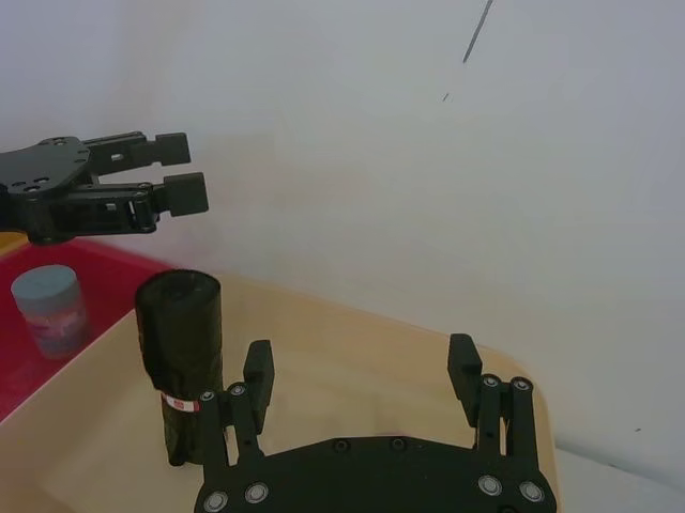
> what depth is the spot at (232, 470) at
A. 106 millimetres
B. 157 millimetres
A
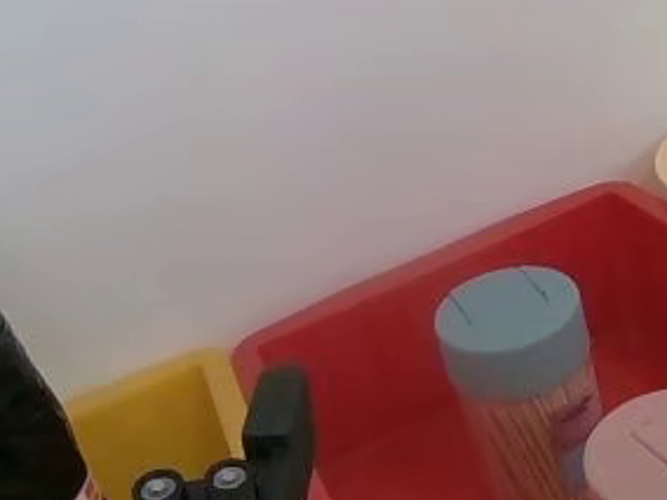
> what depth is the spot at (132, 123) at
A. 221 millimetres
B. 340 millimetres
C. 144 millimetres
B
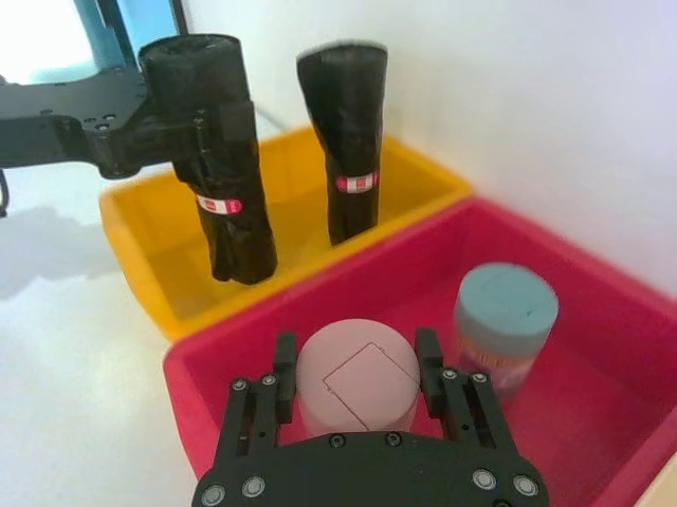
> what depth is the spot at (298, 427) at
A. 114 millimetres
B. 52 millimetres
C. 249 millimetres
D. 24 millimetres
C
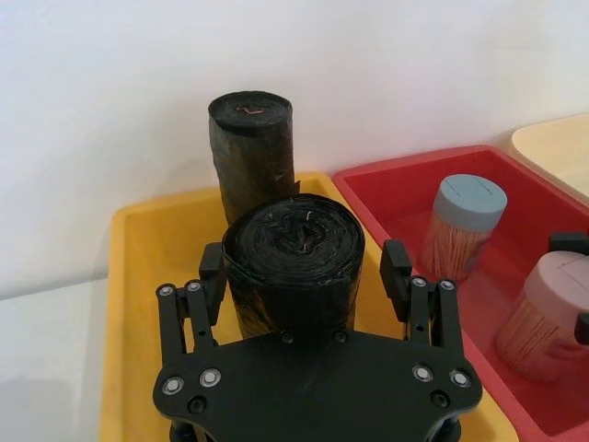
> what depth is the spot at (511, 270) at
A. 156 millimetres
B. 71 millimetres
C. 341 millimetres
C
